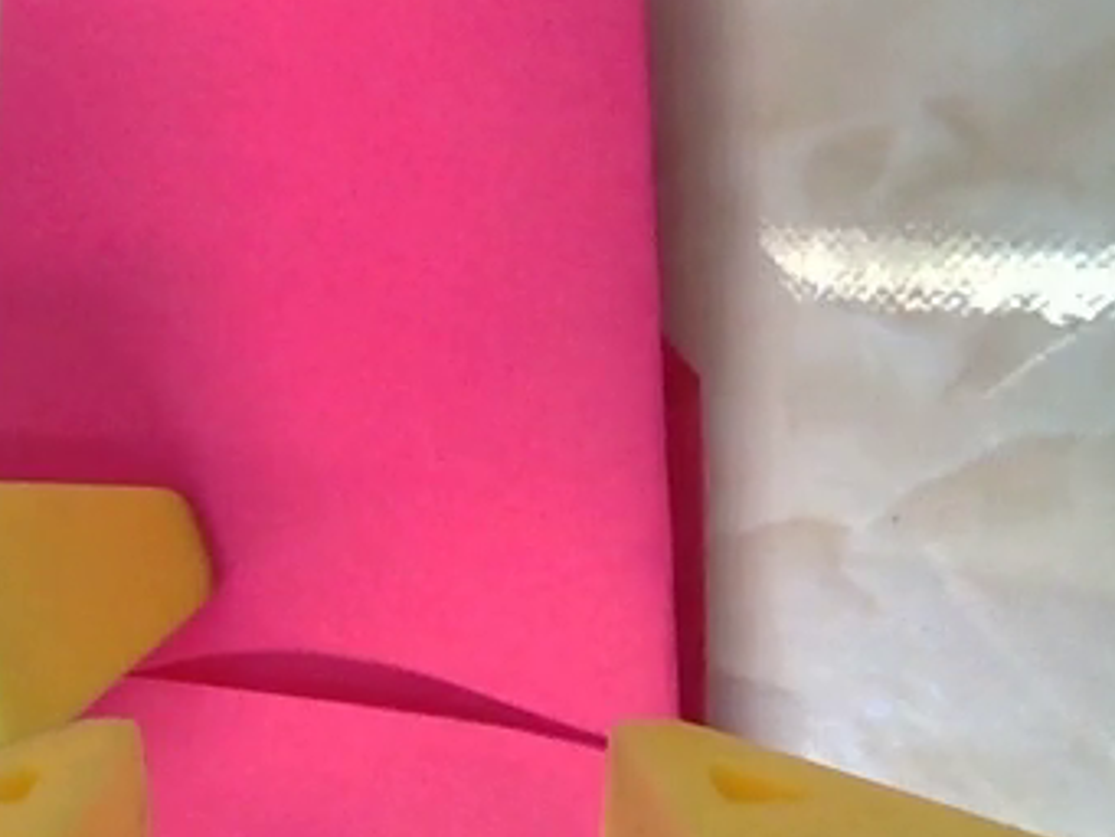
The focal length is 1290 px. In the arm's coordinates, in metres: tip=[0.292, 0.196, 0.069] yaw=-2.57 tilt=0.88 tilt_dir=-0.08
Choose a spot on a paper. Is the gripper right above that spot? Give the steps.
Paper: at (322, 266)
Where the gripper would land: (777, 637)
Gap right in the picture ≈ -0.056 m
Gap up in the picture ≈ 0.042 m
Picture right, in the arm's axes = (cos(yaw), sin(yaw)) = (cos(-2.57), sin(-2.57)) = (-0.841, -0.541)
Picture up, in the arm's axes = (-sin(yaw), cos(yaw)) = (0.541, -0.841)
Move = gap right × picture right + gap up × picture up = -0.056 × (-0.841, -0.541) + 0.042 × (0.541, -0.841) = (0.070, -0.005) m
Goal = tip + move = (0.292, 0.196) + (0.070, -0.005) = (0.362, 0.191) m
Length of the move = √(0.070² + (-0.005)²) = 0.070 m
Lined up (within 0.02 m)? 0.070 ≥ 0.02, so no
